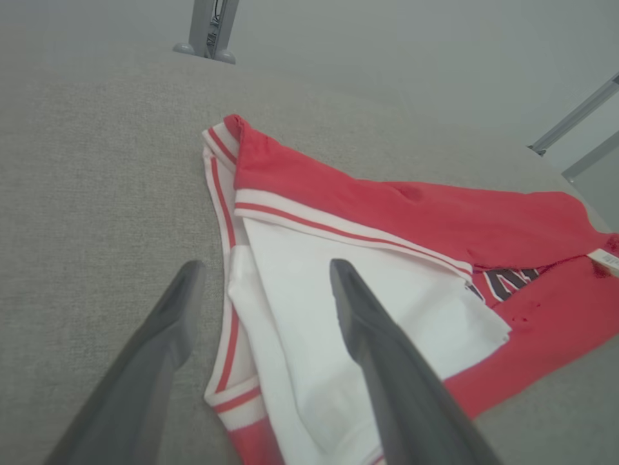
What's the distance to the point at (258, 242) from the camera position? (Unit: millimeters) I'd estimate 166 mm.
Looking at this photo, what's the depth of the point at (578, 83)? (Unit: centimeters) It's roughly 87.2 cm from the lens.
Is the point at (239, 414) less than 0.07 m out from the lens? no
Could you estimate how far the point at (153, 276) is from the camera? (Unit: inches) 5.8 in or so.
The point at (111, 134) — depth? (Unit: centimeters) Somewhere near 18.8 cm.
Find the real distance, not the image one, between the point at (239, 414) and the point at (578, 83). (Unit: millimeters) Just about 1129 mm.
